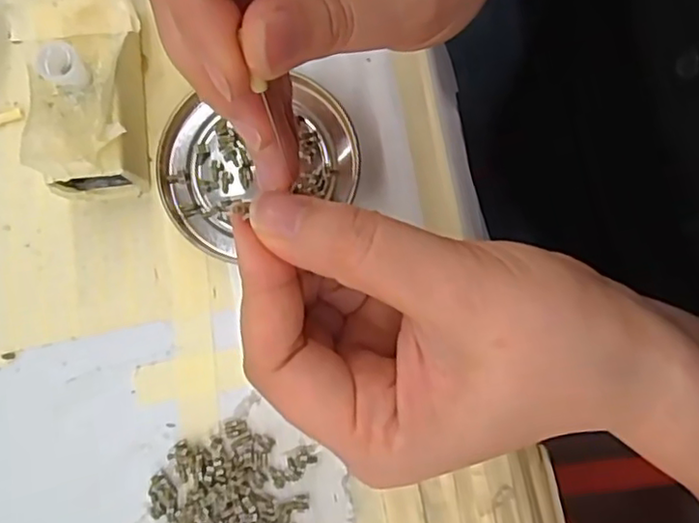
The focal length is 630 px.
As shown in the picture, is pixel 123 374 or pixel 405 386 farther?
pixel 123 374

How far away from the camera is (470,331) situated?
6.27 inches

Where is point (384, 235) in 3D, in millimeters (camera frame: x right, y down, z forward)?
(9, -7, 158)

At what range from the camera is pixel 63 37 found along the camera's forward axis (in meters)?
0.226

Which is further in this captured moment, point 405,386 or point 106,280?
point 106,280

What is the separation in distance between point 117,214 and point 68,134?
0.042 metres

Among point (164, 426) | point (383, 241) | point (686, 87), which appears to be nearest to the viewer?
point (383, 241)

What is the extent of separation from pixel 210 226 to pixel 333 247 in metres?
0.111

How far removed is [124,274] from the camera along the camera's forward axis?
0.839 feet

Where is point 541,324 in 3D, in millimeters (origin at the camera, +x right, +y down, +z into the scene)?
(47, 14, 159)

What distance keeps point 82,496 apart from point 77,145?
0.134 metres

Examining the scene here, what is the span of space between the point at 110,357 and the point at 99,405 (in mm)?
19

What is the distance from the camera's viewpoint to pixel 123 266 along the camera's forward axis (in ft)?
0.841

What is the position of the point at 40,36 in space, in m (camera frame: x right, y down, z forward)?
(-0.118, -0.086, 0.227)

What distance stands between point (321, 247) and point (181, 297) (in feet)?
0.376

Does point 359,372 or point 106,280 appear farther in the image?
point 106,280

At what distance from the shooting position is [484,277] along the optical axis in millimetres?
159

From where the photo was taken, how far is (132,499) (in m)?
0.252

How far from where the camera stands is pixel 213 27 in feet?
0.423

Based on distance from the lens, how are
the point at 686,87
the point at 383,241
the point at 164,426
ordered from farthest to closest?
the point at 164,426, the point at 686,87, the point at 383,241

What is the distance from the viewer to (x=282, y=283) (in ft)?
0.548

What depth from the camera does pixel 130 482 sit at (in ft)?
0.827

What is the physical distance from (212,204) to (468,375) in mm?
135
